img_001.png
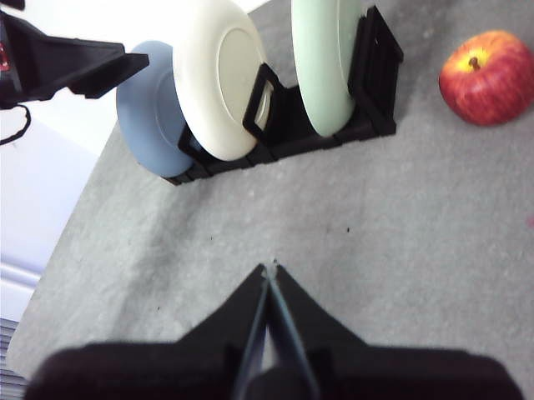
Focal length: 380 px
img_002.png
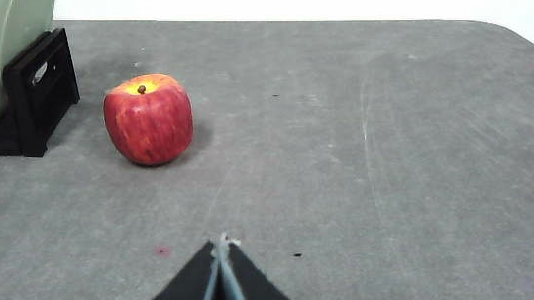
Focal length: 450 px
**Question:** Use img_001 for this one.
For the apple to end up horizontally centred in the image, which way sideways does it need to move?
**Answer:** left

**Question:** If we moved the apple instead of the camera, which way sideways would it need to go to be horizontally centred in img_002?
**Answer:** right

